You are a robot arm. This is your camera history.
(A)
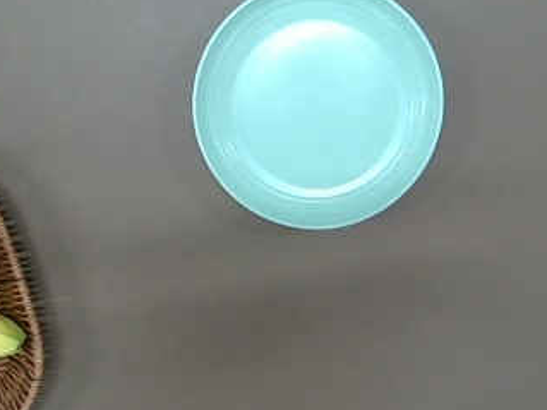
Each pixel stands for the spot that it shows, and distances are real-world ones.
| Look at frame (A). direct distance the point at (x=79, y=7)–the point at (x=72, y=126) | 9.6 cm |
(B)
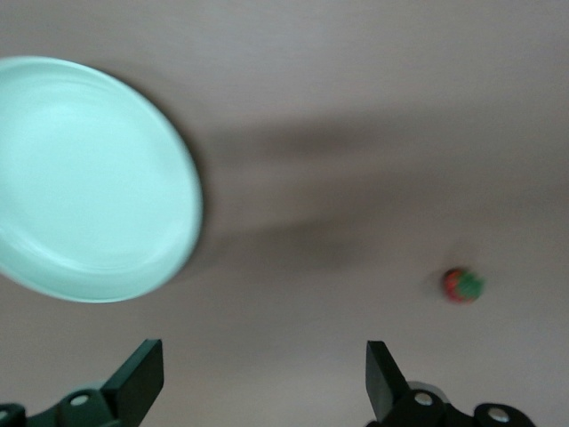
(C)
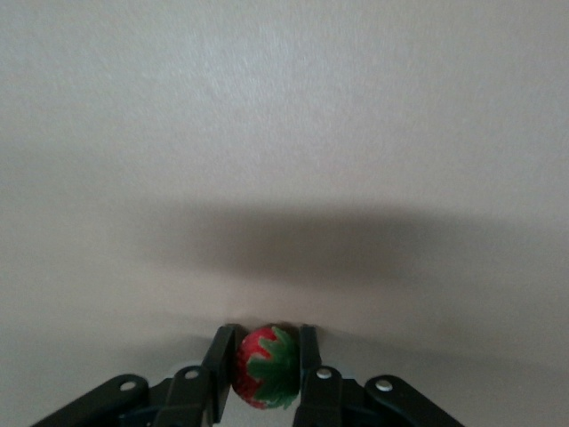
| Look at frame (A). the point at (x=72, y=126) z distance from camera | 54.5 cm |
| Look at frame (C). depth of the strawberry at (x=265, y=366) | 13.5 cm |
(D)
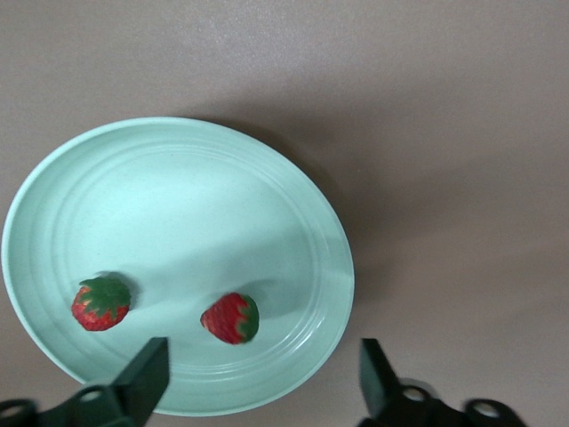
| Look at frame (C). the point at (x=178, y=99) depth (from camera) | 14.0 cm |
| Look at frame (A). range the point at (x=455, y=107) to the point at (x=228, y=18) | 19.7 cm |
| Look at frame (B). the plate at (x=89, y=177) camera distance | 28.5 cm |
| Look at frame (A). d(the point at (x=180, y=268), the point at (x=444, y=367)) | 24.6 cm |
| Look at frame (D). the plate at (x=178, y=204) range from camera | 20.1 cm |
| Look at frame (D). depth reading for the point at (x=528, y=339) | 25.3 cm |
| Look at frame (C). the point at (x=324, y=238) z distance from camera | 14.9 cm |
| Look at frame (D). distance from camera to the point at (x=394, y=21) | 17.4 cm |
